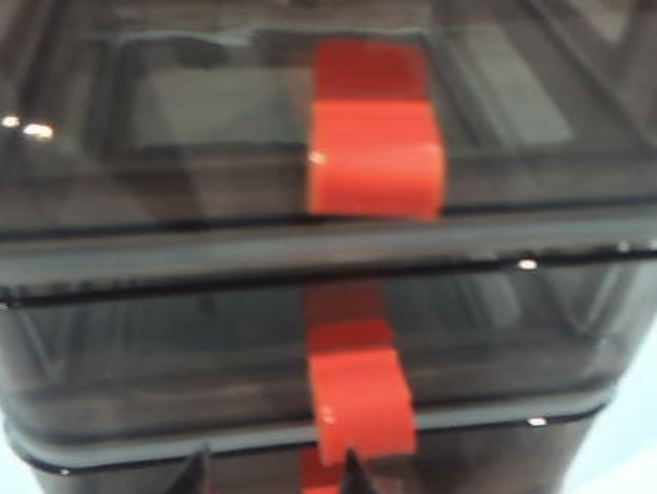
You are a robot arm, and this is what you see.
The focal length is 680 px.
Along the viewing direction, how far away is the surface at <327, 89>? [cm] Return JSON.
Answer:
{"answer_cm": 9.3}
Please give distance of the surface at <74, 180> from the surface at <234, 346>. [cm] Return JSON.
Answer:
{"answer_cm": 4.6}
Estimate how far the surface at <327, 89> lies from the surface at <602, 78> in the physical scene. [cm] Return JSON.
Answer:
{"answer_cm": 4.1}
Camera distance of the surface at <333, 358>? [cm] Return JSON.
Answer:
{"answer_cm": 12.4}
Tell me how far into the scene the surface at <429, 322> sits, measured from the camera. [cm] Return JSON.
Answer:
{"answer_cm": 13.1}
Tell me the distance between the camera and the surface at <590, 108>. [cm] Return JSON.
Answer:
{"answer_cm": 10.1}
